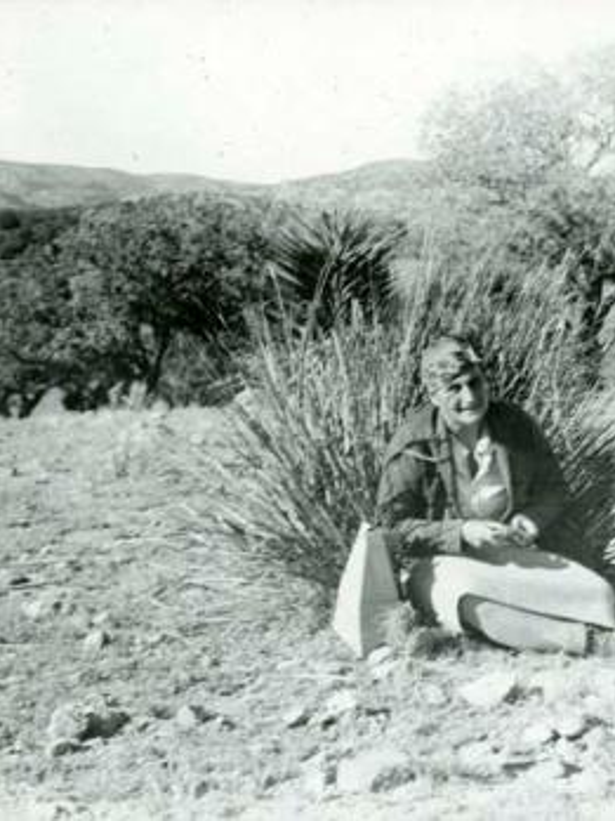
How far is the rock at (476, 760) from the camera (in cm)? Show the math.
Opposite edges: (458, 760), (502, 760)
True span ≈ 12.5 cm
Span in pixels = 502 - 458 = 44 px
Focal length ≈ 1160 px
Distance from the camera = focal length × true span / span in pixels = 1160 × 12.5 / 44 = 329.5 cm
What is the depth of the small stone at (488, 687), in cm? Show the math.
Opposite edges: (464, 701), (517, 677)
True span ≈ 18.9 cm
Span in pixels = √((517 - 464)² + (701 - 677)²) = 58 px
Distance from the camera = focal length × true span / span in pixels = 1160 × 18.9 / 58 = 378.0 cm
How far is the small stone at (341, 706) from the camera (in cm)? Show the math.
Opposite edges: (323, 712), (360, 693)
True span ≈ 13.2 cm
Span in pixels = √((360 - 323)² + (712 - 693)²) = 42 px
Distance from the camera = focal length × true span / span in pixels = 1160 × 13.2 / 42 = 364.6 cm
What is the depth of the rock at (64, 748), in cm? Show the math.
Opposite edges: (45, 751), (83, 745)
True span ≈ 11.3 cm
Span in pixels = √((83 - 45)² + (751 - 745)²) = 38 px
Distance from the camera = focal length × true span / span in pixels = 1160 × 11.3 / 38 = 344.9 cm
